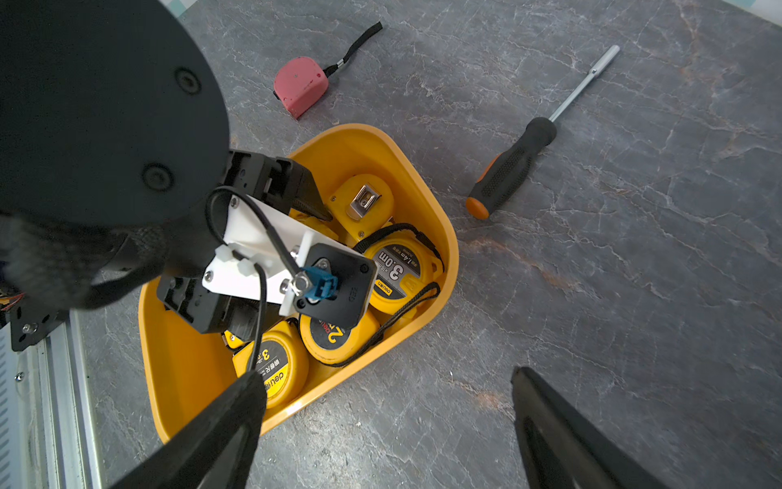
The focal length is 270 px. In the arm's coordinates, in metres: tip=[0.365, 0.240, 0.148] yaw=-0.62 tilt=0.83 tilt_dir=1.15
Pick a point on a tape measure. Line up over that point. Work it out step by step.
Tape measure: pixel (332, 343)
Going straight down, the gripper lands at: (422, 364)
Gap right in the image: about -0.067 m
Gap up in the image: about 0.015 m
Image right, in the arm's axes = (cos(yaw), sin(yaw)) = (cos(-0.62), sin(-0.62)) = (0.814, -0.581)
Image up, in the arm's axes = (-sin(yaw), cos(yaw)) = (0.581, 0.814)
Move = gap right * image right + gap up * image up = -0.067 * (0.814, -0.581) + 0.015 * (0.581, 0.814) = (-0.046, 0.051) m
Target = tip + move = (0.365, 0.240) + (-0.046, 0.051) = (0.319, 0.291) m
Length of the move = sqrt((-0.046)^2 + 0.051^2) = 0.069 m
Lined up to begin with (within 0.02 m)? 0.069 >= 0.02, so no
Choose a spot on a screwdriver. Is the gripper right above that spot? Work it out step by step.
Screwdriver: pixel (503, 177)
Going straight down, the gripper lands at: (422, 364)
Gap right in the image: about 0.072 m
Gap up in the image: about 0.132 m
Image right, in the arm's axes = (cos(yaw), sin(yaw)) = (cos(-0.62), sin(-0.62)) = (0.814, -0.581)
Image up, in the arm's axes = (-sin(yaw), cos(yaw)) = (0.581, 0.814)
Move = gap right * image right + gap up * image up = 0.072 * (0.814, -0.581) + 0.132 * (0.581, 0.814) = (0.135, 0.066) m
Target = tip + move = (0.365, 0.240) + (0.135, 0.066) = (0.500, 0.306) m
Length of the move = sqrt(0.135^2 + 0.066^2) = 0.150 m
Lined up (within 0.02 m)? 0.150 >= 0.02, so no
